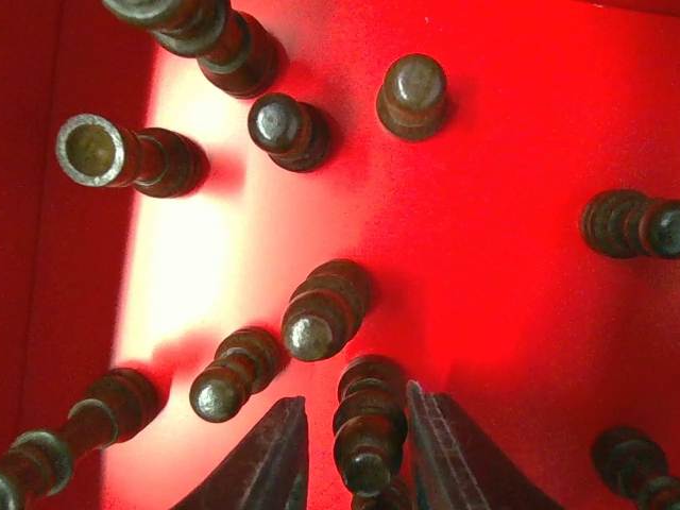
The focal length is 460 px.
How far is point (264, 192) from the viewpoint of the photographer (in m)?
0.11

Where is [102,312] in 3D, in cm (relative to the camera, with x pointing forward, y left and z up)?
(12.1, 6.2, -1.5)

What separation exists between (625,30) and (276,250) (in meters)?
0.10

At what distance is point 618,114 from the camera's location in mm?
102

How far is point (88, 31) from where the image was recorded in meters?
0.11

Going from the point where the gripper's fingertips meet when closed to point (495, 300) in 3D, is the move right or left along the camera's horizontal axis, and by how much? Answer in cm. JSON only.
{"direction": "right", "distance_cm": 3.2}

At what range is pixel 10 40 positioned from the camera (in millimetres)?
101

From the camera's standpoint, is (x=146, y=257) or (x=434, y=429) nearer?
(x=434, y=429)

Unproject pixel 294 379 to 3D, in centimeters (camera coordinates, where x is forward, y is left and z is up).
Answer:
(11.8, 1.2, -3.2)

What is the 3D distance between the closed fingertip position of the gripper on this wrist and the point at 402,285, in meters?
0.03

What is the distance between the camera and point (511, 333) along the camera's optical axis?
110 mm

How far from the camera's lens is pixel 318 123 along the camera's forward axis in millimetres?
102

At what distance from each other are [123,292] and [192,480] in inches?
2.12

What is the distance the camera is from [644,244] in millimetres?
83

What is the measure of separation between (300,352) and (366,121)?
60 millimetres

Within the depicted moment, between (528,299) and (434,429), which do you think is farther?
(528,299)

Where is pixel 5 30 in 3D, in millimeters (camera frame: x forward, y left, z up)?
(99, 71, 48)

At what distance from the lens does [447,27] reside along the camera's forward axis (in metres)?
0.10

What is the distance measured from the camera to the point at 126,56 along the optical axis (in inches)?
4.47

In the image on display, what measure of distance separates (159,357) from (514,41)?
0.384ft

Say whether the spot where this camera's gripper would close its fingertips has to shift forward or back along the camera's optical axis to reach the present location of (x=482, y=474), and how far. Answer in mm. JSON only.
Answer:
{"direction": "back", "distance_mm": 37}

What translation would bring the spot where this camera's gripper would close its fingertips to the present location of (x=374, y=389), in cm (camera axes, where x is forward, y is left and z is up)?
(0.6, -0.2, 0.5)

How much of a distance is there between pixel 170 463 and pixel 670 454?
129 mm

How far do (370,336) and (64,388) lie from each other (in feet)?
0.28
